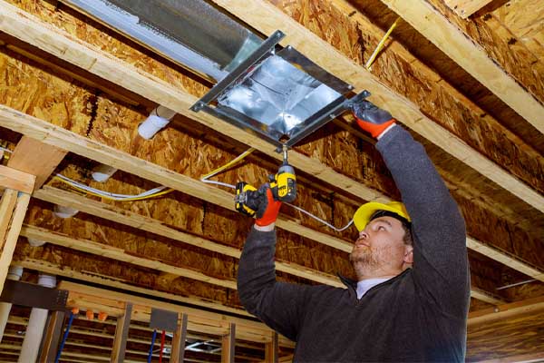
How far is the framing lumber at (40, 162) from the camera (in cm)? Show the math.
Edges: (64, 150), (34, 190)
True size: about 20.8 cm
Size in pixels = sqrt((64 - 34)^2 + (190 - 150)^2) = 50 px
Focal length: about 450 px
Depth = focal length * true size / size in pixels = 450 * 20.8 / 50 = 187.2 cm
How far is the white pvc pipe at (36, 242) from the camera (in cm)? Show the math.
Edges: (27, 238), (46, 243)
True size: about 12.1 cm
Size in pixels = sqrt((46 - 27)^2 + (243 - 238)^2) = 20 px
Depth = focal length * true size / size in pixels = 450 * 12.1 / 20 = 272.2 cm
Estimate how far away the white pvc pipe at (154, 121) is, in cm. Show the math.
Edges: (168, 108), (141, 137)
True size: about 16.9 cm
Size in pixels = sqrt((168 - 141)^2 + (137 - 108)^2) = 40 px
Depth = focal length * true size / size in pixels = 450 * 16.9 / 40 = 190.1 cm
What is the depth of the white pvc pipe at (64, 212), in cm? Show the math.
Edges: (53, 208), (77, 213)
True size: about 13.4 cm
Size in pixels = sqrt((77 - 53)^2 + (213 - 208)^2) = 25 px
Depth = focal length * true size / size in pixels = 450 * 13.4 / 25 = 241.2 cm
